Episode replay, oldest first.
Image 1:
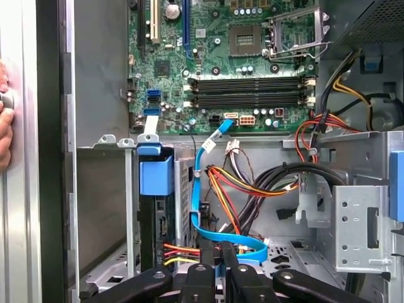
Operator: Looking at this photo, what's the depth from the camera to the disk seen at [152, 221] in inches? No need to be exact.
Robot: 8 inches from the camera.
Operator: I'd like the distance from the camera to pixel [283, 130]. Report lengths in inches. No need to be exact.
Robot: About 13 inches from the camera.
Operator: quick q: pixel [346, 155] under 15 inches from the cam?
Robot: yes
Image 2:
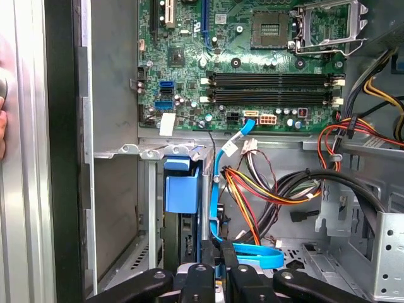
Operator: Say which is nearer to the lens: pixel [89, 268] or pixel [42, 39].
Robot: Closer: pixel [89, 268]
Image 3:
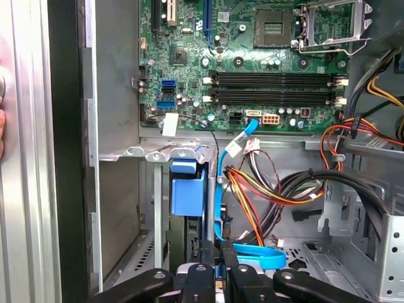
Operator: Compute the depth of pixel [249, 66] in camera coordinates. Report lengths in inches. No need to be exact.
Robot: Pixel [249, 66] sits about 12 inches away.
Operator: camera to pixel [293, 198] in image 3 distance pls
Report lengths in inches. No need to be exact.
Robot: 10 inches or so.
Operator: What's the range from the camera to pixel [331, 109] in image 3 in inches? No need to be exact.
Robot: It's about 12 inches away.
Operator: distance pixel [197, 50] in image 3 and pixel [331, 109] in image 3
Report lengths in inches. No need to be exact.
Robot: Looks like 7 inches.
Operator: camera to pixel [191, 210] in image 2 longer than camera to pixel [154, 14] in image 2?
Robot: no
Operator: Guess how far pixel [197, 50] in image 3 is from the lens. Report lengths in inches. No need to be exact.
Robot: Estimated at 12 inches.
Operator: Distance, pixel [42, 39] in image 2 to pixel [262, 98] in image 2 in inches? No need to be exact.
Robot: That's roughly 12 inches.
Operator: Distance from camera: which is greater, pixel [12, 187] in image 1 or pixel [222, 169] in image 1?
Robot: I'd go with pixel [12, 187] in image 1.
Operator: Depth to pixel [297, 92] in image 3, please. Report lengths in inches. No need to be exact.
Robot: It's roughly 11 inches from the lens.
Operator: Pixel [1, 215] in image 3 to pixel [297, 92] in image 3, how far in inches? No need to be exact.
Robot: ~17 inches
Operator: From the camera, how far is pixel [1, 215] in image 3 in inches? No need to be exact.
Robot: Roughly 14 inches from the viewpoint.
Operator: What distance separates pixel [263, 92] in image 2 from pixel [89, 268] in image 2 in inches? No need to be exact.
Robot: About 10 inches.
